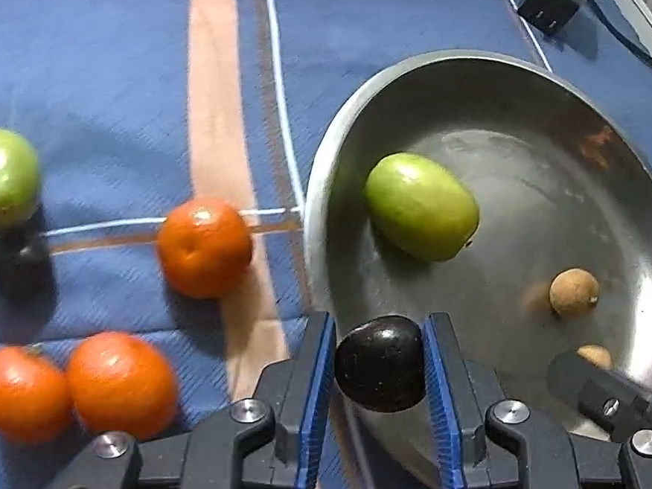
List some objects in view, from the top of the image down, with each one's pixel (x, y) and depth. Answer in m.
green jujube fruit: [416, 203], 0.180 m
brown longan fruit: [574, 291], 0.205 m

